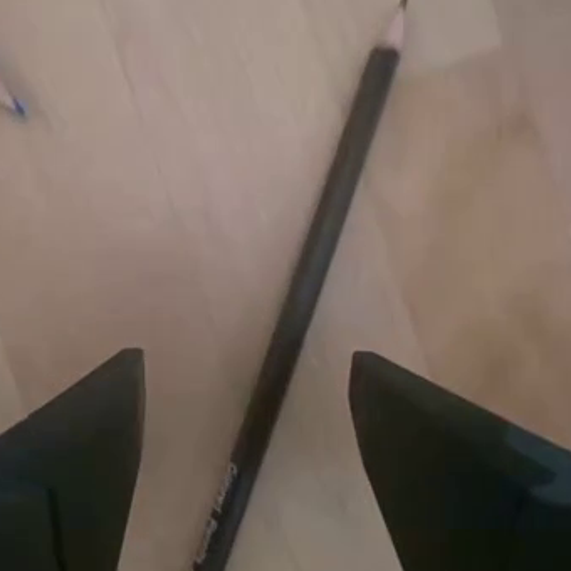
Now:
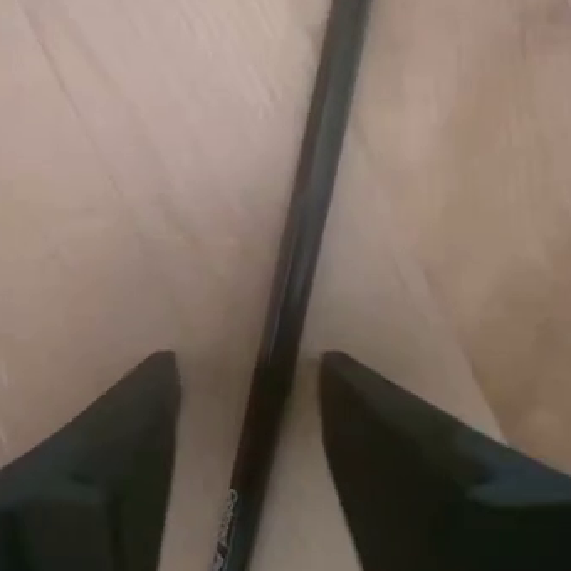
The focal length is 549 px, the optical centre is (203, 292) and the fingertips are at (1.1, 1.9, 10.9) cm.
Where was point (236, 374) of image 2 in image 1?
[245, 365]
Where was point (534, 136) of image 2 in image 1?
[499, 210]
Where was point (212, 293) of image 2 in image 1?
[236, 294]
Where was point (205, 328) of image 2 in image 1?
[227, 323]
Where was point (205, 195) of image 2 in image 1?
[241, 214]
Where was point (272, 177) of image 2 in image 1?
[297, 208]
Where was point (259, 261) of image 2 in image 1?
[279, 274]
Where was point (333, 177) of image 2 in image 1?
[345, 215]
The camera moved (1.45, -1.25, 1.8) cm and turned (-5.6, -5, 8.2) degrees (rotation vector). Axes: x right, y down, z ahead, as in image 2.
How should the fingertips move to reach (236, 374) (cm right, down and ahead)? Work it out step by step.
In image 1: (245, 365)
Lens distortion: small
Corrected for the turn = (245, 365) rotated by (5.6, 5, -8.2) degrees = (299, 301)
Disparity in y = 301 - 374 = -73 px
Pixels from centre = 301 - 292 = 9 px
Depth = (focal length × move down - pixels from centre × move ahead) / disparity = (549 × (-1.25) - 9 × 1.8) / (-73) = (-686.25 - 16.2) / (-73) = -702.45 / (-73) = 9.6 cm
Right of the camera = (x - centre x) × depth / focal length = (236 - 203) × 9.6 / 549 = 0.6 cm
Down from the camera = (y - centre y) × depth / focal length = (374 - 292) × 9.6 / 549 = 1.4 cm
From the fingertips = (right, down, depth) - fingertips = (0.6, 1.4, 9.6) - (1.1, 1.9, 10.9) = (-0.5, -0.5, -1.3) cm
Is that point where the fingertips would close? yes
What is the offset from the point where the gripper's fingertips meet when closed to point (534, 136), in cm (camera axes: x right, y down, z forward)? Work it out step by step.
In image 1: (499, 210)
Lens distortion: small
Corrected for the turn = (499, 210) rotated by (5.6, 5, -8.2) degrees = (552, 100)
Disparity in y = 100 - 136 = -36 px
Pixels from centre = 100 - 292 = -192 px
Depth = (focal length × move down - pixels from centre × move ahead) / disparity = (549 × (-1.25) - (-192) × 1.8) / (-36) = (-686.25 - (-345.6)) / (-36) = -340.65 / (-36) = 9.5 cm
Right of the camera = (x - centre x) × depth / focal length = (534 - 203) × 9.5 / 549 = 5.7 cm
Down from the camera = (y - centre y) × depth / focal length = (136 - 292) × 9.5 / 549 = -2.7 cm
From the fingertips = (right, down, depth) - fingertips = (5.7, -2.7, 9.5) - (1.1, 1.9, 10.9) = (4.6, -4.6, -1.4) cm
Is that point where the fingertips would close? no
